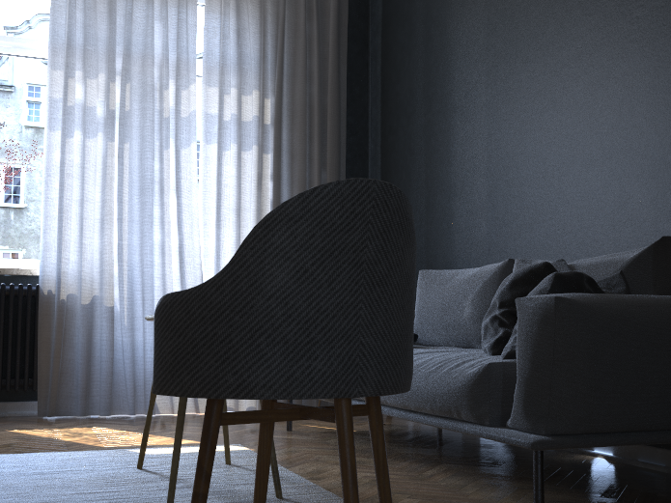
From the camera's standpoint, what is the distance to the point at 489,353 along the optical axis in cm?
271

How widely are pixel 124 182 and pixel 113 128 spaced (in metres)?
0.32

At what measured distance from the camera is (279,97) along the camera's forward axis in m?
5.38

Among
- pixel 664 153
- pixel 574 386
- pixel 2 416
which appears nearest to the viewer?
pixel 574 386

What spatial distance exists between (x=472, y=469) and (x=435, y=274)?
125 cm

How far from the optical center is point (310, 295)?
1748 mm

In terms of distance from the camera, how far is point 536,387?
223 cm

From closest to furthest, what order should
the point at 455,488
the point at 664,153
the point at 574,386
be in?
the point at 574,386
the point at 455,488
the point at 664,153

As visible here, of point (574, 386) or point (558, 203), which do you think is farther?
point (558, 203)

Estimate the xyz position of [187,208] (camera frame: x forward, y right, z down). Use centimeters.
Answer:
(510, -87, -26)

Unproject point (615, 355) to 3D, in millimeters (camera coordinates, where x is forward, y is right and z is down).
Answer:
(2207, 728, 271)

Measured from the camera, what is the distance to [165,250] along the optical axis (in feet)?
16.5

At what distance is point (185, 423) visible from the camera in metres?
4.53

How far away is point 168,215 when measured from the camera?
505 cm

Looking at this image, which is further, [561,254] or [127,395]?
[127,395]

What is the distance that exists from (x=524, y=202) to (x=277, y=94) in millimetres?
2033

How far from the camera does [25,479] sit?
111 inches

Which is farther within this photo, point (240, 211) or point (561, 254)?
point (240, 211)

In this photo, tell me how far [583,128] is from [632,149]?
338 millimetres

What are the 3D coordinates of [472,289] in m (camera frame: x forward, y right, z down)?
(3.63, 0.58, 0.16)

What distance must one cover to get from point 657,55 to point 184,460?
2.32 meters

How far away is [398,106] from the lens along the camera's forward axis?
211 inches

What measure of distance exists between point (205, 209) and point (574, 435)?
11.0 ft
